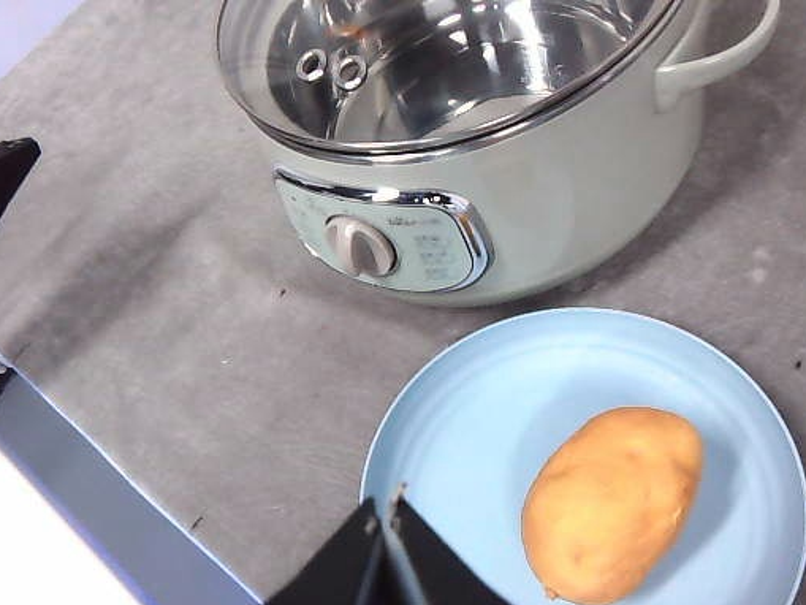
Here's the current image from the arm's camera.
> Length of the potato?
Around 9.1 cm, longest side.
